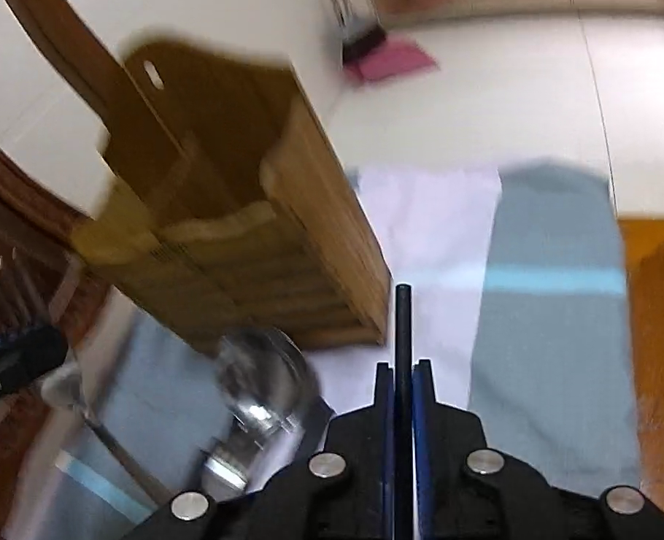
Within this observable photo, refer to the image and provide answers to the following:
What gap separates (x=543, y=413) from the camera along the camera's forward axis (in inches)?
8.21

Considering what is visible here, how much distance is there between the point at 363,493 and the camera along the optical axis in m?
0.075

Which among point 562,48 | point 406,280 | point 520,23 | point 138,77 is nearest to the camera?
point 138,77

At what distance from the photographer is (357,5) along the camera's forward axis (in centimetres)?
145.8

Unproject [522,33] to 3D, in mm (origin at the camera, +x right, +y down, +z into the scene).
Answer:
(657, -860, 1352)

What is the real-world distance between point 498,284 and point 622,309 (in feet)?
0.261

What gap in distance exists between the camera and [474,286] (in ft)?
0.904

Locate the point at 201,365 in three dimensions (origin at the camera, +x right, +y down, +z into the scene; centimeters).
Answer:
(-10.5, 7.5, 33.9)

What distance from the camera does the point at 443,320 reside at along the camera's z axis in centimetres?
27.2

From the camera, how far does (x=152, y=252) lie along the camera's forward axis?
0.226 metres

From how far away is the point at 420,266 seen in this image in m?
0.306

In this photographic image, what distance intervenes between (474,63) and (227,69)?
135.0 centimetres

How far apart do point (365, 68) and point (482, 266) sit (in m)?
1.314

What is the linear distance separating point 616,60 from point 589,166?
55.0 centimetres

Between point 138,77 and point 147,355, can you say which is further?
point 147,355

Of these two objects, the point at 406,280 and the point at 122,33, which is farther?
the point at 122,33

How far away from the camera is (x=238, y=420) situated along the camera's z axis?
0.931 ft
